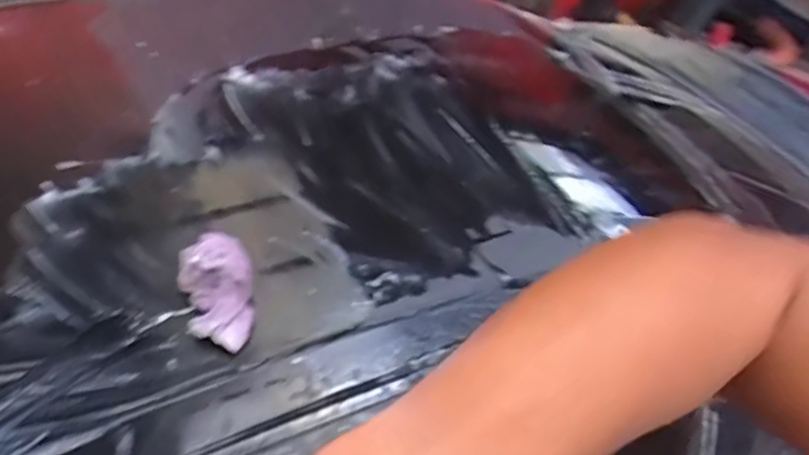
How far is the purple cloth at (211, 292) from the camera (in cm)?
65.9
